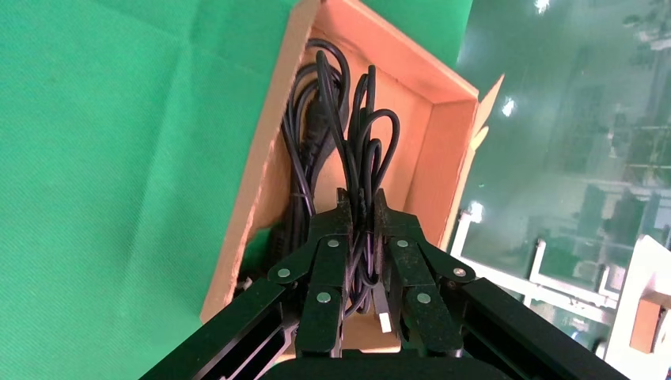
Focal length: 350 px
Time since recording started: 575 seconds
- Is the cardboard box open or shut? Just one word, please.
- Open
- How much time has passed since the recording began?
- 575 seconds
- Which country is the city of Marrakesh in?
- Marrakesh is in Morocco.
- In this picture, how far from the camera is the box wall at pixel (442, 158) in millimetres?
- 328 mm
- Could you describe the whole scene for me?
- A black gripper reaches into a cardboard box that has bundled black cables inside. The box rests by a green cloth-like surface on the left. On the right there is a shiny, greenish floor reflecting lights, with some white framework near the edge.
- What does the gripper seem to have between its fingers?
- It seems to have a bundle of looped black cable between its fingers.
